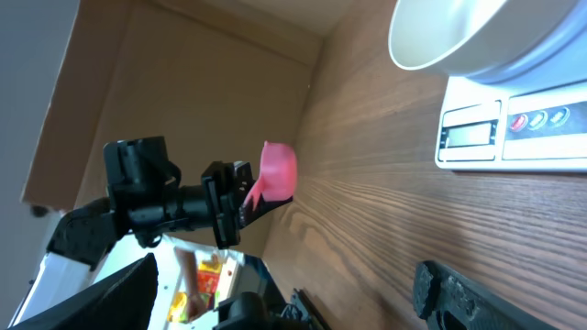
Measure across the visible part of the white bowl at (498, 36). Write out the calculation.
Real span: about 13.1 cm
Edges: (389, 39), (542, 39)
Span in the image = 542 - 389 = 153 px
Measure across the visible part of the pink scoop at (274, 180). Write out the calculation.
Real span: about 6.8 cm
Edges: (267, 200), (287, 146)
Span in the image = sqrt((287 - 267)^2 + (200 - 146)^2) = 58 px
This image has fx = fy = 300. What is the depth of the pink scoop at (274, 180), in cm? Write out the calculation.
Distance from the camera = focal length * real span / span in the image = 300 * 6.8 / 58 = 35.2 cm
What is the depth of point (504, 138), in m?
0.250
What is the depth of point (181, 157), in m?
0.943
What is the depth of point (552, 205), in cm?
21.9
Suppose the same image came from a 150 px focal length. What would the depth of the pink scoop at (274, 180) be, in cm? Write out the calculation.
Distance from the camera = focal length * real span / span in the image = 150 * 6.8 / 58 = 17.6 cm
